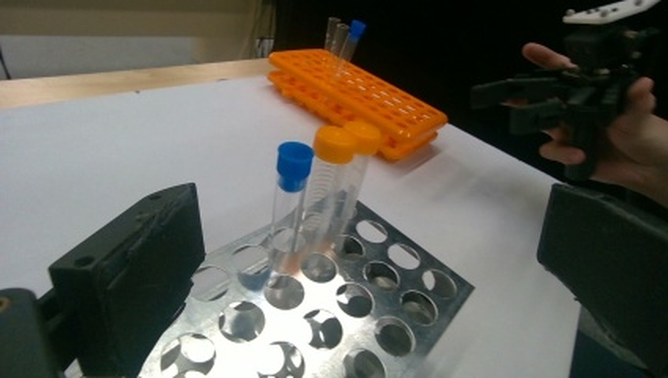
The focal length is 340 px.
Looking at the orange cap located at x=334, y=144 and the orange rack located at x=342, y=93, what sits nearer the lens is the orange cap.
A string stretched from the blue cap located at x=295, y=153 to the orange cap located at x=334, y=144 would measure 2.1cm.
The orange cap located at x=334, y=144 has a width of 2.0cm.
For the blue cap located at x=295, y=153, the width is 1.4cm.
